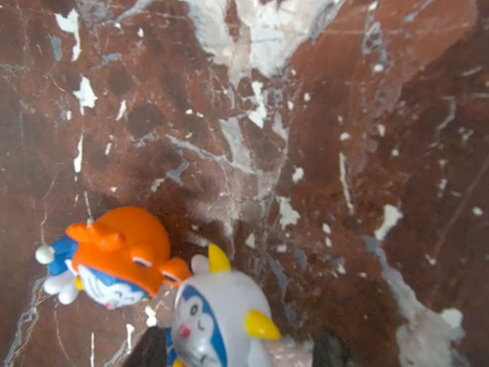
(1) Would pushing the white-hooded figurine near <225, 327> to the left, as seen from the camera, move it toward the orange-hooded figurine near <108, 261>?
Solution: Yes.
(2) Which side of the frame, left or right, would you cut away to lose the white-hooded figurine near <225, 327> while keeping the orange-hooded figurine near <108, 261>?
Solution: Right.
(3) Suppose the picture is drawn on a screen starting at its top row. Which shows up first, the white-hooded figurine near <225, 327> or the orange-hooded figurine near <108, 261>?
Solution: The orange-hooded figurine.
